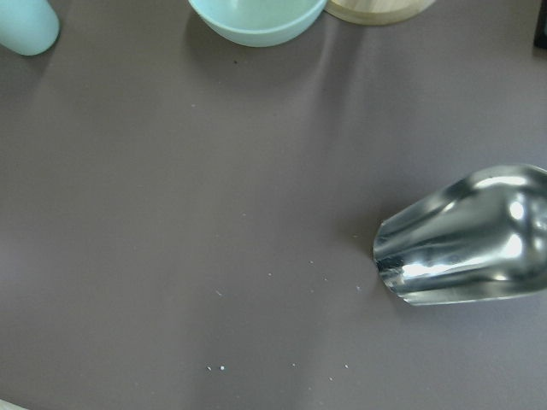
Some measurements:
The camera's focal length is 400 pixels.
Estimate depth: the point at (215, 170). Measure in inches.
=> 14.2 inches.
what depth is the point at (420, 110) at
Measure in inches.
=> 13.9 inches.
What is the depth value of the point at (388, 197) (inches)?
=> 13.5 inches.
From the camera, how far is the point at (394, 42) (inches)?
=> 14.4 inches.
